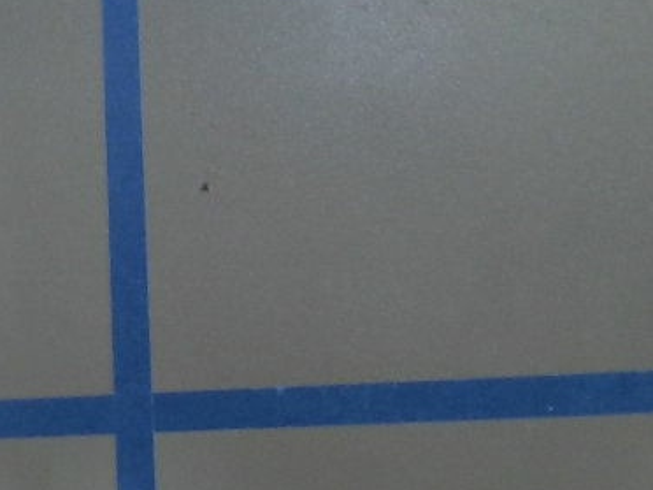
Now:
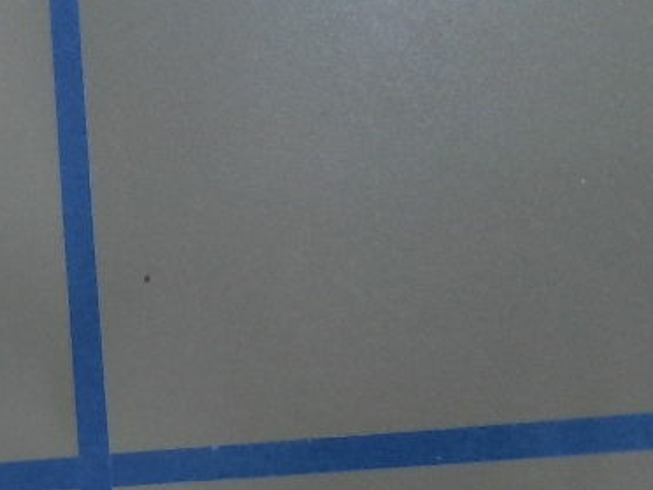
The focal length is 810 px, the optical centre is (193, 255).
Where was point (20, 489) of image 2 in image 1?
[40, 432]
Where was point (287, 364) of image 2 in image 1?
[370, 293]
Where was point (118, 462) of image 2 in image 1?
[161, 403]
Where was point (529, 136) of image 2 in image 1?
out of view
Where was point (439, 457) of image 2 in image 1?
[550, 408]
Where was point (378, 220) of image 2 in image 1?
[486, 127]
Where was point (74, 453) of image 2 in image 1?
[109, 391]
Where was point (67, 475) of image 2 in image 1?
[99, 416]
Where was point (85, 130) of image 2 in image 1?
[136, 9]
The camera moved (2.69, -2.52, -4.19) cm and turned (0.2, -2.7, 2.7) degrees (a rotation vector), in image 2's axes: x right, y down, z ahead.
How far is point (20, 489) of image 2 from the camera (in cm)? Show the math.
Same point in image 1: (40, 432)
Lens distortion: small
With the camera's turn undone = (40, 432) rotated by (-0.2, 2.7, -2.7) degrees = (88, 440)
Parallax in x = 88 - 20 = 68 px
Pixels from centre = 88 - 193 = -105 px
Depth = (focal length * move right - pixels from centre * move ahead) / parallax = (810 * 2.69 - (-105) * (-4.19)) / 68 = (2178.9 - 439.95) / 68 = 1738.95 / 68 = 25.6 cm
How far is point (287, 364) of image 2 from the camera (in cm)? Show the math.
Same point in image 1: (370, 293)
Lens distortion: small
With the camera's turn undone = (370, 293) rotated by (-0.2, 2.7, -2.7) degrees = (412, 287)
Parallax in x = 412 - 287 = 125 px
Pixels from centre = 412 - 193 = 219 px
Depth = (focal length * move right - pixels from centre * move ahead) / parallax = (810 * 2.69 - 219 * (-4.19)) / 125 = (2178.9 - (-917.61)) / 125 = 3096.51 / 125 = 24.8 cm
